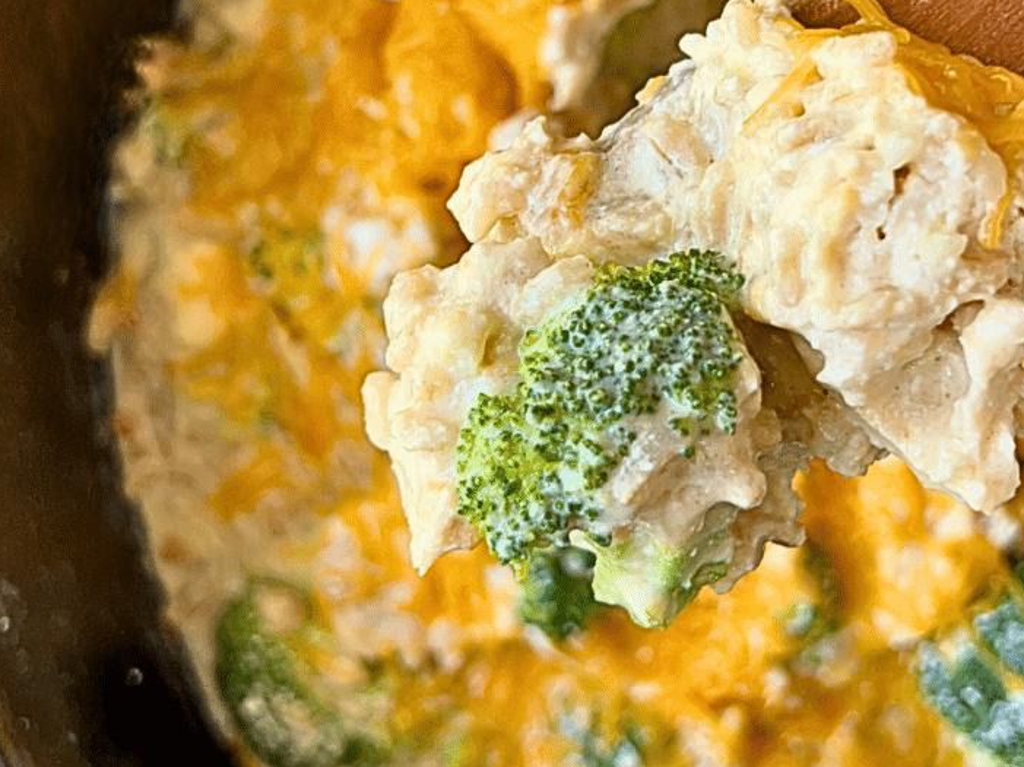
Prompt: How much more distant from the viewpoint is the point at <238, 506> than the green broccoli at pixel <595, 430>?
Response: 9.6 centimetres

Prompt: What's the length of the vector from the green broccoli at pixel <595, 430> to the point at <669, 456>?
Response: 0.9 centimetres

Prompt: Give me the range from the camera to the point at <50, 275>.
Response: 31.7 centimetres

